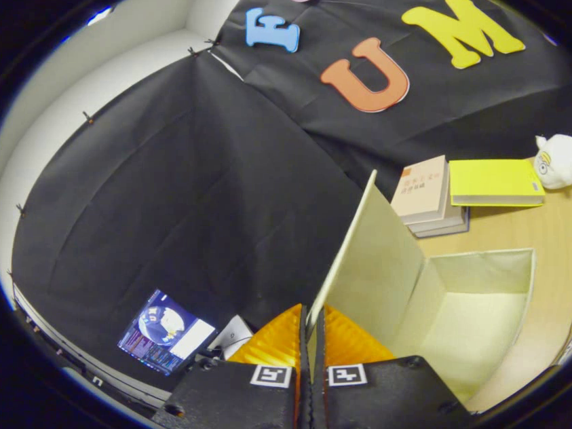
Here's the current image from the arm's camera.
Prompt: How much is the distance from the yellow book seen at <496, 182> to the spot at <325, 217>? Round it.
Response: 0.69 m

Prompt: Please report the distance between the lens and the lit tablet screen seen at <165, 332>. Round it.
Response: 0.60 m

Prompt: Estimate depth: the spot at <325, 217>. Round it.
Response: 0.93 m

